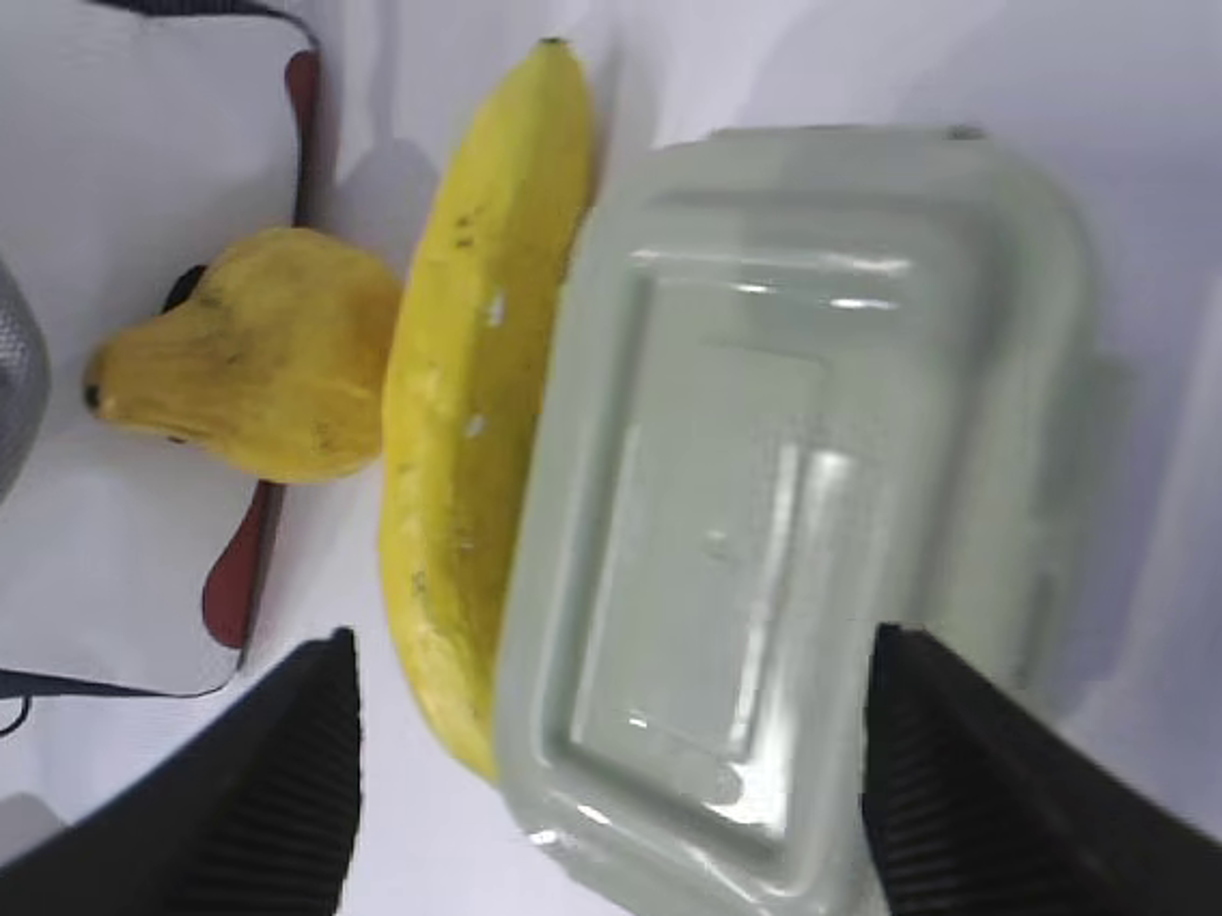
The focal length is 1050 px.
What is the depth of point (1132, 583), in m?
0.195
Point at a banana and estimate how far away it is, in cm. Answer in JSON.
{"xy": [473, 389], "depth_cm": 26.5}
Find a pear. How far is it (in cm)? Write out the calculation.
Position in the image: (255, 356)
Edges: (218, 453), (301, 229)
Span in the image = sqrt((301 - 218)**2 + (453 - 229)**2) = 239 px
Real span ~ 6.8 cm
Distance from the camera = focal length * real span / span in the image = 1050 * 6.8 / 239 = 29.9 cm
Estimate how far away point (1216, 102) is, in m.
0.188
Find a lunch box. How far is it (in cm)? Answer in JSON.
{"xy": [787, 537], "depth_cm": 17.3}
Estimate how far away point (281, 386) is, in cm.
28.4
